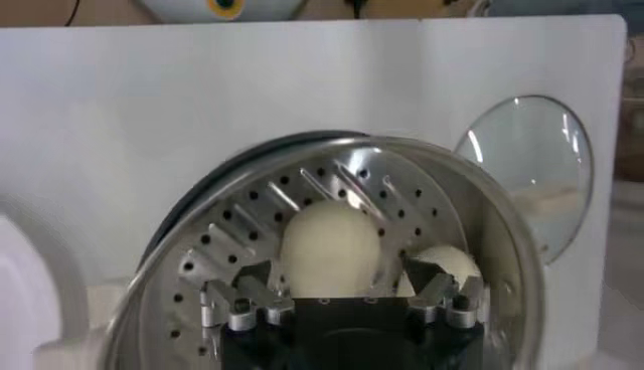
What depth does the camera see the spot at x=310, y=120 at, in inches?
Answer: approximately 15.5 inches
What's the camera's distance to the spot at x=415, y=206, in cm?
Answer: approximately 28.0 centimeters
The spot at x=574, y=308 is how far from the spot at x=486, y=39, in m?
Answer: approximately 0.503 meters
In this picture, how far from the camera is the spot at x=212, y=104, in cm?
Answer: approximately 35.7 centimeters
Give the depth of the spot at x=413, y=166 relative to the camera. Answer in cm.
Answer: approximately 27.0 centimeters
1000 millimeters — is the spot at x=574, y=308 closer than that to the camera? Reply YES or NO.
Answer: YES
